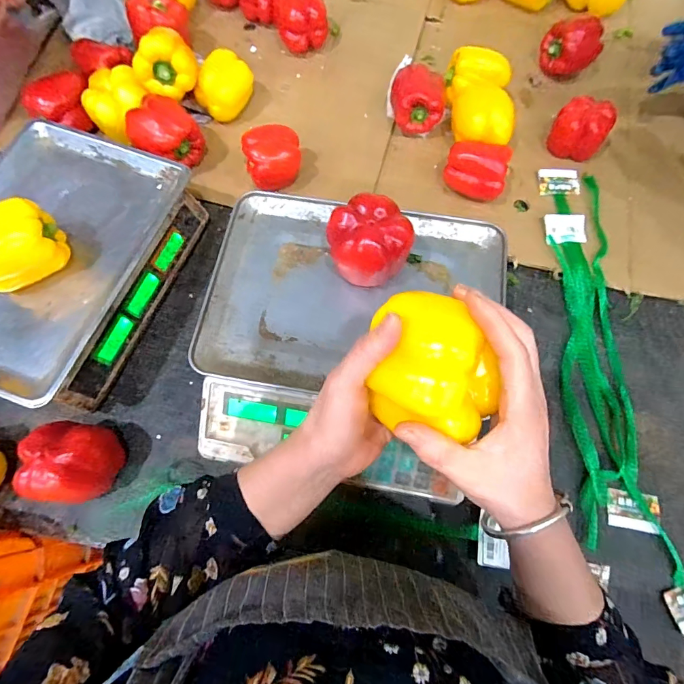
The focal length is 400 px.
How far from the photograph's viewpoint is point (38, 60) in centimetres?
67.9

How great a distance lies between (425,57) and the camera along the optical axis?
69.2cm

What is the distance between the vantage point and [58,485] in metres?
0.42

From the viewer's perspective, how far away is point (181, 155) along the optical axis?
0.60 m

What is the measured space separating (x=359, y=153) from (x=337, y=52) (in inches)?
8.64

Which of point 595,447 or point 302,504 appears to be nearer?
point 302,504

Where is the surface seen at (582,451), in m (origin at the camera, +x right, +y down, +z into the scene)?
(0.300, 0.137, 0.496)

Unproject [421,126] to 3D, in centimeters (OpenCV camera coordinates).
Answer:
(12.5, -33.9, 62.5)

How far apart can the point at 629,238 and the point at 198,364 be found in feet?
2.10

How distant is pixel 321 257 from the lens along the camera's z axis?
0.49 m

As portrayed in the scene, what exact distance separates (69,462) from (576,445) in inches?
23.39

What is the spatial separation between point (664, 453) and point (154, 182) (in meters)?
0.75

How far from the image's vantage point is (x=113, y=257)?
0.49m

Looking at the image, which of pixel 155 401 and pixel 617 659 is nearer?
pixel 617 659

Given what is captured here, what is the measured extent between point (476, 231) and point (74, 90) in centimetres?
62.0

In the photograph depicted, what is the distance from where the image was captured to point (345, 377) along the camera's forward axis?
25.4 centimetres

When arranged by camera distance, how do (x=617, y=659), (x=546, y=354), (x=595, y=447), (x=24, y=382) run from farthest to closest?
(x=546, y=354) → (x=595, y=447) → (x=24, y=382) → (x=617, y=659)

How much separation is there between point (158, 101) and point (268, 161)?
0.17 metres

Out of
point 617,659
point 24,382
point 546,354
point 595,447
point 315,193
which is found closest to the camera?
point 617,659

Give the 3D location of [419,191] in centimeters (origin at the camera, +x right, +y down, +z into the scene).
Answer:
(12.2, -23.8, 62.7)

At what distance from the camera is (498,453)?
0.24 meters

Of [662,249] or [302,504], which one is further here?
[662,249]

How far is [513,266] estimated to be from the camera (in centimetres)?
57.5
